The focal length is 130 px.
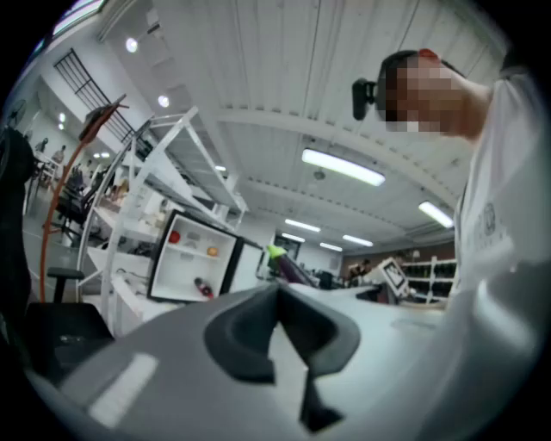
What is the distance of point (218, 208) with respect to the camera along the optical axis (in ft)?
8.165

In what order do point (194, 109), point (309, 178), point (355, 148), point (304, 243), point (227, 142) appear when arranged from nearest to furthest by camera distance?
point (194, 109) → point (355, 148) → point (227, 142) → point (309, 178) → point (304, 243)

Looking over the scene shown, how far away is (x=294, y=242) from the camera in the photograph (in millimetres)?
6204

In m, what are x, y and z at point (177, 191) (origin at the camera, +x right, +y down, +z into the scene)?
(-0.773, -0.222, 0.855)

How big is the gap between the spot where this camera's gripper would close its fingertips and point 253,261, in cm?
93.6

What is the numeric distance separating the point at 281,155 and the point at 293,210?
2.300m

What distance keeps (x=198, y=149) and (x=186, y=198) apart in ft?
1.450

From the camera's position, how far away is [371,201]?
8.295 ft

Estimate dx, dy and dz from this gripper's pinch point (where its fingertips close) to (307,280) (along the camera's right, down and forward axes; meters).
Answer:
(0.039, 0.040, 0.077)

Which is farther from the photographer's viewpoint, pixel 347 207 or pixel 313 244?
pixel 313 244

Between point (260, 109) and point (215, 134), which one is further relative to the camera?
point (215, 134)

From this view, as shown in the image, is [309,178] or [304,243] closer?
[309,178]

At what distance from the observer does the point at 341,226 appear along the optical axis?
4.250 meters

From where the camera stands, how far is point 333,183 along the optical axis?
8.101ft

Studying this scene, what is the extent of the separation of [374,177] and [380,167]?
1.437ft

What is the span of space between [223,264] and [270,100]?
184.8 cm

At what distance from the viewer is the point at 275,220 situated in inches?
219.36

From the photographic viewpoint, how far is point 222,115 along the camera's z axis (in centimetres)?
143.7

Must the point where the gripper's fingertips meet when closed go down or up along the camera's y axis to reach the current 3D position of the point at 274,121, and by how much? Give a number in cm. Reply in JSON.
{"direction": "up", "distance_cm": 128.2}

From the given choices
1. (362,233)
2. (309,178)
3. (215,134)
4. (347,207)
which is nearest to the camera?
(215,134)

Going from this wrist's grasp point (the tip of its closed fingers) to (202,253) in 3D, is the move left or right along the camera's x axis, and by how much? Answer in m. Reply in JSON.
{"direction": "left", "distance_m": 0.444}

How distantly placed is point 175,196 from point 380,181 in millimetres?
2563

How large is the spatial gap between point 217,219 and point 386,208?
11.551 feet

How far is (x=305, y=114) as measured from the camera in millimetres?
1346

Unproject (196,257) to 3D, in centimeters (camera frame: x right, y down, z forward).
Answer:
(-54.6, 25.2, 78.2)

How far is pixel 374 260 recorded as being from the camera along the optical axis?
15.818 feet

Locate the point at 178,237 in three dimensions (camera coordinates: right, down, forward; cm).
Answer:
(-56.5, 9.9, 63.7)
